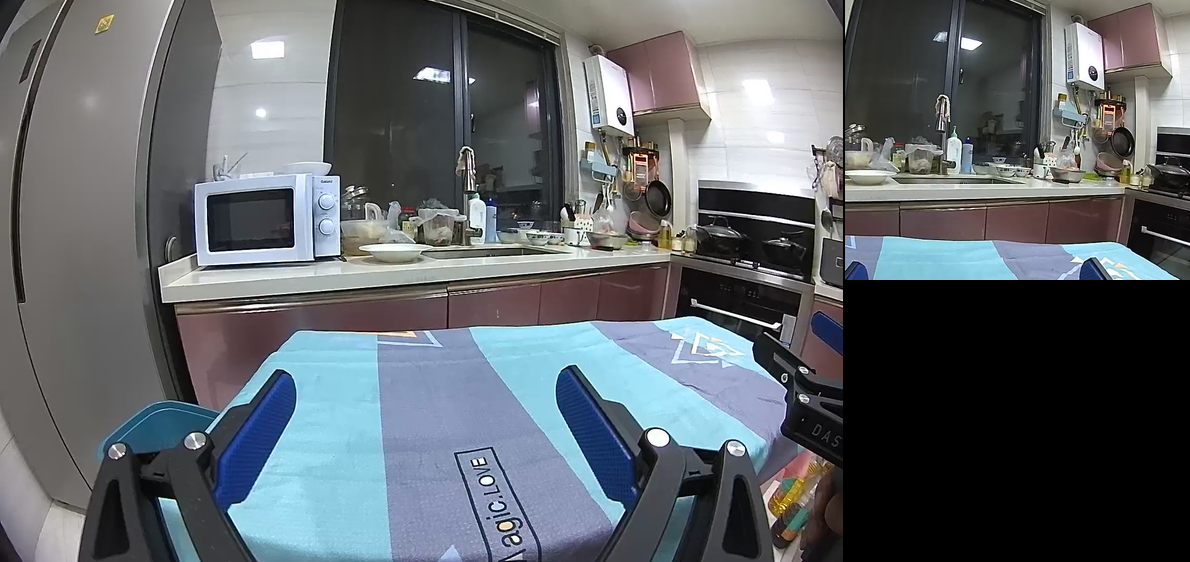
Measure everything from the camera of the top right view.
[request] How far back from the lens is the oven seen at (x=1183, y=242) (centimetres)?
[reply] 122.3 centimetres.
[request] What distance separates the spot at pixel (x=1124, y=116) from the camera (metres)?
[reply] 2.281 metres.
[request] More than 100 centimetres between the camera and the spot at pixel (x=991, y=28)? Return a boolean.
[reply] True
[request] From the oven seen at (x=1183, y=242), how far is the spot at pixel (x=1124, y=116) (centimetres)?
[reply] 130.7 centimetres.
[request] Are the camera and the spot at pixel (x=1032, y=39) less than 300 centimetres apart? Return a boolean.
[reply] True
